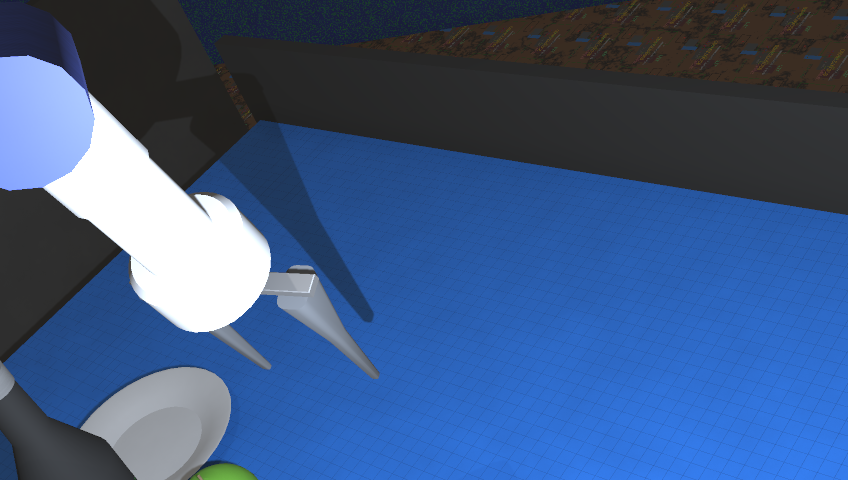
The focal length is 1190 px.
1. the depth at the plate @ (165,422) (feet)? Answer in a sentence.
That's 3.9 ft.
2. Does pixel (635,172) lie beyond 3 ft of the camera? Answer yes or no.
yes
3. Pixel (117,263) to the plate @ (165,422), how far (feet)? Answer in a sentence.
My estimate is 1.1 ft.
4. What depth does the camera see pixel (211,377) at (feet)? Answer in a sentence.
I'd say 4.0 ft.
